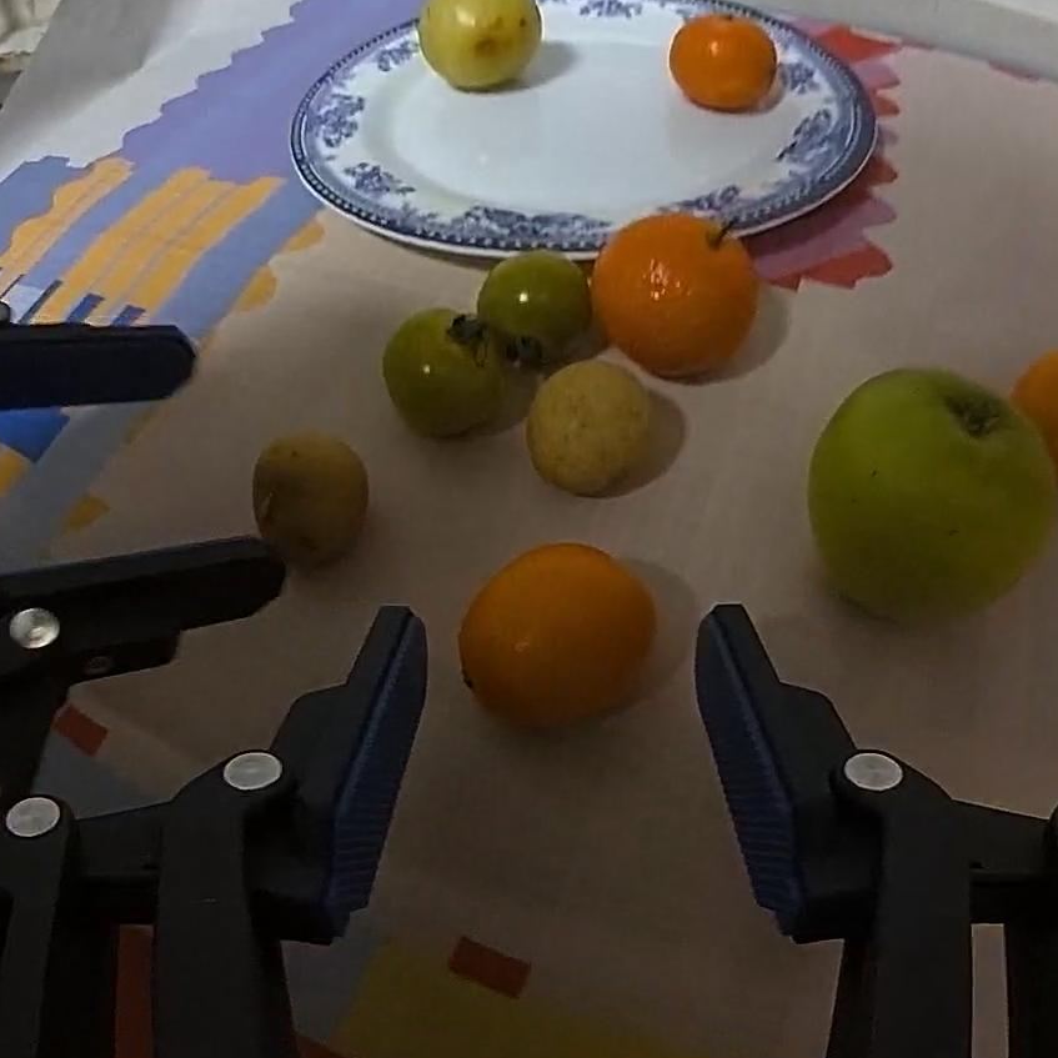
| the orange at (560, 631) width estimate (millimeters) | 31 |
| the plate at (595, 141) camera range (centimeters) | 26 |
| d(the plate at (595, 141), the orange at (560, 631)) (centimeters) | 19 |
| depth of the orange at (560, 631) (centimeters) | 12 |
